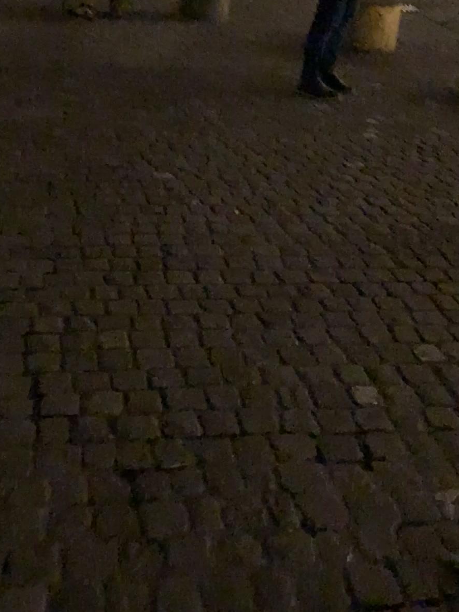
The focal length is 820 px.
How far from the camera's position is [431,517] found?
1.86 meters

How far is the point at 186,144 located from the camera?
165 inches

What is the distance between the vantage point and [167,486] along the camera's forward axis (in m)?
1.87

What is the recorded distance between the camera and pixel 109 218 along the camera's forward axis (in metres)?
3.23

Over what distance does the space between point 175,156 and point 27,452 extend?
7.69 feet

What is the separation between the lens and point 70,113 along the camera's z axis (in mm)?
4548

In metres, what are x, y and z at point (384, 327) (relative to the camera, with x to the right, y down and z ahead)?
(0.49, 0.07, 2.63)

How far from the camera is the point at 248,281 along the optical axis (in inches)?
112

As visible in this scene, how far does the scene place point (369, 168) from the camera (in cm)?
408

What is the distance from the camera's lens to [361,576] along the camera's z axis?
1691mm

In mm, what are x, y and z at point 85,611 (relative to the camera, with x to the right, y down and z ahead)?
(-265, 560, 1544)

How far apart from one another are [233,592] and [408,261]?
5.81 ft

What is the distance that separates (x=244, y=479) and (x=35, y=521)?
479 mm

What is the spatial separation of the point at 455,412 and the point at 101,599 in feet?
3.62

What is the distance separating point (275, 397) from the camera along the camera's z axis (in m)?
2.23

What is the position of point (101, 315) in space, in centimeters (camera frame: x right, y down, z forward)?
(-40, 3, 253)
